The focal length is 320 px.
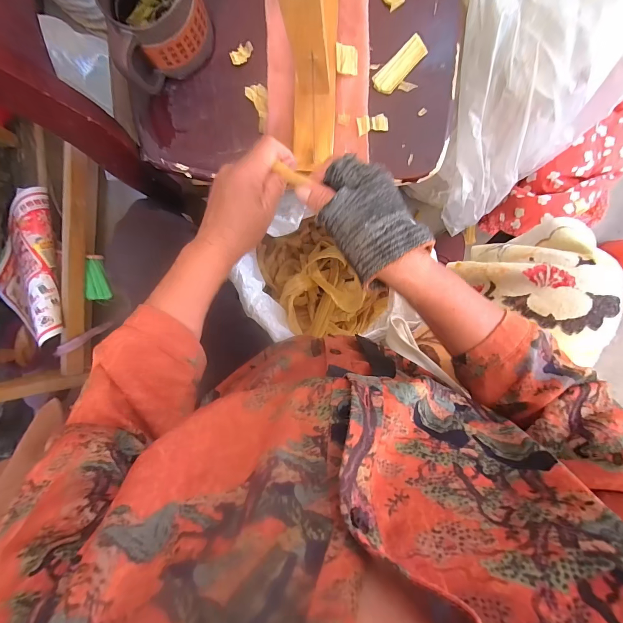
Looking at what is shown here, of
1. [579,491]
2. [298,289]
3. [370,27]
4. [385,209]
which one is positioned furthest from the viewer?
[298,289]

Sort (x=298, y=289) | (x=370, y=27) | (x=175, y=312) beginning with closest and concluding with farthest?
(x=175, y=312)
(x=370, y=27)
(x=298, y=289)

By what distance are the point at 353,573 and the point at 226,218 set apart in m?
0.278

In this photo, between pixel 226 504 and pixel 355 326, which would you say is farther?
pixel 355 326

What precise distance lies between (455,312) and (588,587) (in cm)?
16.8

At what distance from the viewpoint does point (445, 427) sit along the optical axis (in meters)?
0.237

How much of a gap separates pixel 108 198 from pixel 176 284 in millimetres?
703

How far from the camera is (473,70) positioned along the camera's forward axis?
0.398 meters

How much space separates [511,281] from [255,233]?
1.003ft

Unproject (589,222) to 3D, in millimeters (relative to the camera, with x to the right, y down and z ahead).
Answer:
(590, -188, 688)

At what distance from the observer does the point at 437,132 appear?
0.381 metres

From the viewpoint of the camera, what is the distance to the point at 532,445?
0.225 meters

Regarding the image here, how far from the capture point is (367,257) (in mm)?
249

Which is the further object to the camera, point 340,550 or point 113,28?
point 113,28

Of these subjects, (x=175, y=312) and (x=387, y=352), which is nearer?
(x=175, y=312)

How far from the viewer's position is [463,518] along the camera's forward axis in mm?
176

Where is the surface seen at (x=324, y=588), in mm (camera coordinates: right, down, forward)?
(6, 117, 137)

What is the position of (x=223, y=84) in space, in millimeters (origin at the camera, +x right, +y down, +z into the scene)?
(-107, -275, 393)

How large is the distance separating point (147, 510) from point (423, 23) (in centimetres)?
52.3

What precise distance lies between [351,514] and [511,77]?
1.683 ft

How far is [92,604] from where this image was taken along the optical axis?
0.132m

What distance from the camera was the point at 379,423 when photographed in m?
0.204

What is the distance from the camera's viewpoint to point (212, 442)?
0.211 metres
